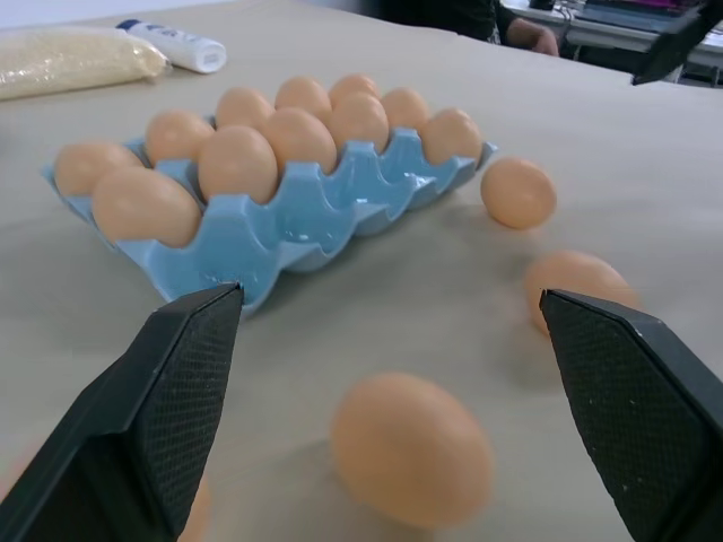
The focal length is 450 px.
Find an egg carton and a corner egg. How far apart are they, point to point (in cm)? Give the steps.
Egg carton: at (246, 242), depth ≈ 18.8 cm
Corner egg: at (237, 160), depth ≈ 20.5 cm
Offset in the image plane ≈ 4.0 cm
Depth offset = 20.5 - 18.8 = 1.7 cm
Straight-line distance = sqrt(offset in the image plane^2 + depth offset^2) = sqrt(4.0^2 + 1.7^2) = 4.3 cm
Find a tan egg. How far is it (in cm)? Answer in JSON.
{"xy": [81, 163], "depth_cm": 19.7}
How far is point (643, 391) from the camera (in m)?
0.07
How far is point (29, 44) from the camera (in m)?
0.36
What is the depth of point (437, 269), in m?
0.22
